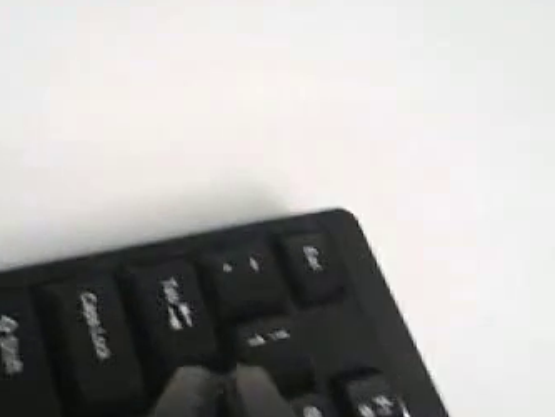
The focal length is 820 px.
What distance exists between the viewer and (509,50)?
295 mm

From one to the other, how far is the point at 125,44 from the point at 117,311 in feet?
0.31

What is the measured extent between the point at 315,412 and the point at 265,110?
0.10 meters

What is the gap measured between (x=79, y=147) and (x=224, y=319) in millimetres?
66

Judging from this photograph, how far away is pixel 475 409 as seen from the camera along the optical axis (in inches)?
8.63

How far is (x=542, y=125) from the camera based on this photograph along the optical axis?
0.924 feet

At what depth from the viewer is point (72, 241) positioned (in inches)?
8.05

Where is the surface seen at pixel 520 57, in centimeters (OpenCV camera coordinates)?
(8.3, -5.2, 29.5)

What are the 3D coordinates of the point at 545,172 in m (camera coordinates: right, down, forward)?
(0.085, -0.011, 0.271)

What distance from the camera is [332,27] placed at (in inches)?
10.78

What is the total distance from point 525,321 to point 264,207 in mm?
81

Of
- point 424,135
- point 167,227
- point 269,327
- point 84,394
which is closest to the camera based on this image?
point 84,394

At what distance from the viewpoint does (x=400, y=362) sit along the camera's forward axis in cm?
19.9

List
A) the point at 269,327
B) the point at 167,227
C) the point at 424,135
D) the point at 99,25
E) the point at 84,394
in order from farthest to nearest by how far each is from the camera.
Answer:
the point at 424,135 > the point at 99,25 > the point at 167,227 > the point at 269,327 > the point at 84,394

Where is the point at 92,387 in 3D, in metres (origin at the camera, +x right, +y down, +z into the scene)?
(-0.039, 0.038, 0.170)

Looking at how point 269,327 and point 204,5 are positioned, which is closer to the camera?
point 269,327

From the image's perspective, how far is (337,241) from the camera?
0.21 meters

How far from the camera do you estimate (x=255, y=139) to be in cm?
24.0

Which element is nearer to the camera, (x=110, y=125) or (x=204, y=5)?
(x=110, y=125)

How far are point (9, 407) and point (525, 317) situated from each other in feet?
0.48

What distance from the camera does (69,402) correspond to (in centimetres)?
16.9

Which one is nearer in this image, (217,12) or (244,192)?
(244,192)

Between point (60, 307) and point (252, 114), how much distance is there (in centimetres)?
9.3
